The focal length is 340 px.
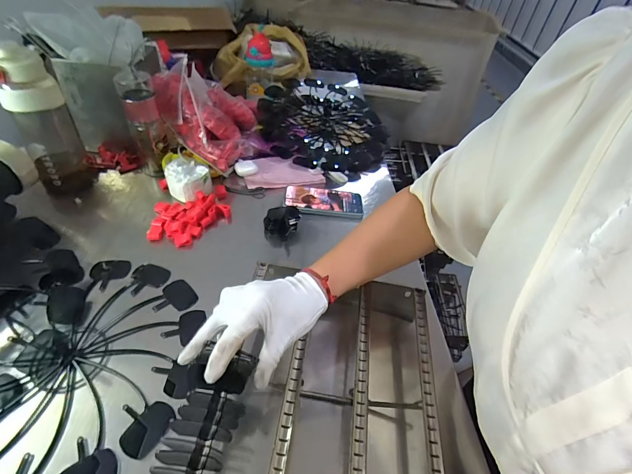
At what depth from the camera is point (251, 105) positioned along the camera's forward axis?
88.1cm

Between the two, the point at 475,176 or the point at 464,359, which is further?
the point at 464,359

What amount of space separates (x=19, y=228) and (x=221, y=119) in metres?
0.400

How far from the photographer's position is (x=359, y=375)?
39.2 centimetres

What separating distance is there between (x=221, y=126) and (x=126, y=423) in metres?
0.554

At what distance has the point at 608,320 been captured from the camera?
0.737 ft

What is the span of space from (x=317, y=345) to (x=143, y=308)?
262mm

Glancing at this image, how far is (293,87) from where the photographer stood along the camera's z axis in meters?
0.914

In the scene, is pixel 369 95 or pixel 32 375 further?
pixel 369 95

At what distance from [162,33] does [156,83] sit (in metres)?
0.319

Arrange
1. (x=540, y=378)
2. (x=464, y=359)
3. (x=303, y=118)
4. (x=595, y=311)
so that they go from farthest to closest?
(x=464, y=359)
(x=303, y=118)
(x=540, y=378)
(x=595, y=311)

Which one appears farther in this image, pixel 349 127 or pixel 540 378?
pixel 349 127

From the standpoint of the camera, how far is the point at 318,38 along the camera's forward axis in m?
1.651

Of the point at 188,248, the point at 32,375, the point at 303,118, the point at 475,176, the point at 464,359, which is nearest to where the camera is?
the point at 475,176

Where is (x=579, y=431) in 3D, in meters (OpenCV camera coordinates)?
(0.178, 0.131, 0.230)

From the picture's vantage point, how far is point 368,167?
83.1cm

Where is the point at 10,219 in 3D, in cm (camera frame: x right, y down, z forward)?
(-47.8, -2.7, 53.3)

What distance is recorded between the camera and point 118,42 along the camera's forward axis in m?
0.661

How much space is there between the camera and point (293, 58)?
1.051 m

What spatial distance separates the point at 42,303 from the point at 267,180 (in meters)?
0.442

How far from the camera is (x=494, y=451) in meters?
0.309

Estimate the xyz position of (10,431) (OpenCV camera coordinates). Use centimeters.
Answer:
(-34.1, 21.7, 38.0)

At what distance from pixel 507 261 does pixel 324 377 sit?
0.316 metres
